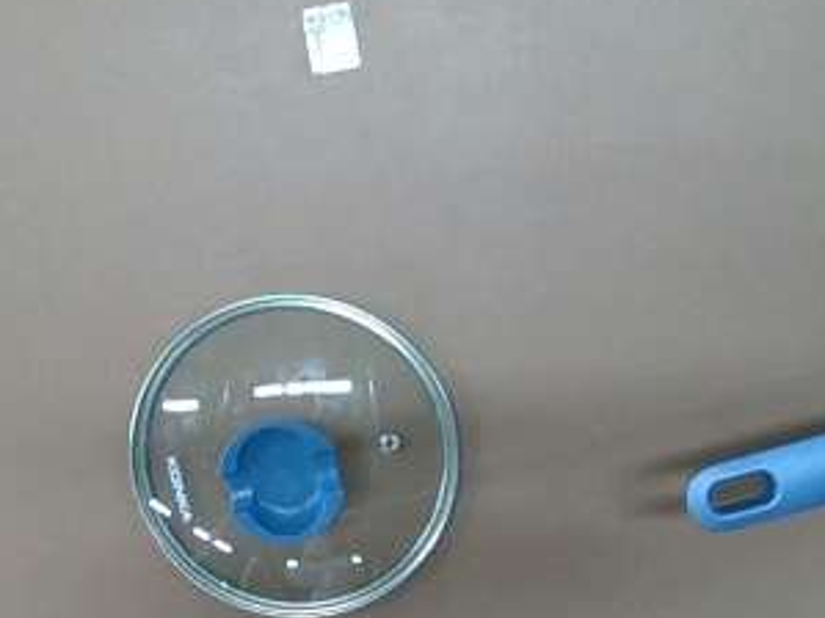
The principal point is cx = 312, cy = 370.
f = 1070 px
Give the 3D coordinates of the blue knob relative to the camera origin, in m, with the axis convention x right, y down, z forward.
(-0.014, 0.048, 0.521)
